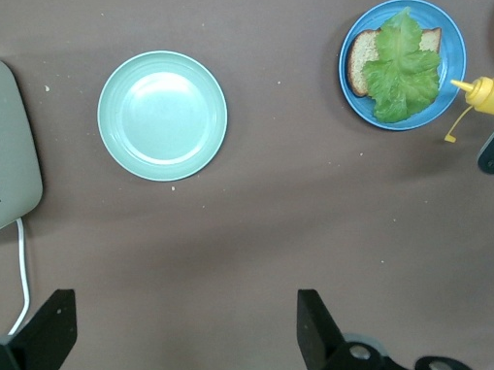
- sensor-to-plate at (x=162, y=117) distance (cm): 59.6
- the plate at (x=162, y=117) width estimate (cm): 19.9
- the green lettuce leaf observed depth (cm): 57.0
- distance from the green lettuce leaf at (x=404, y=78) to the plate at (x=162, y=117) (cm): 37.7
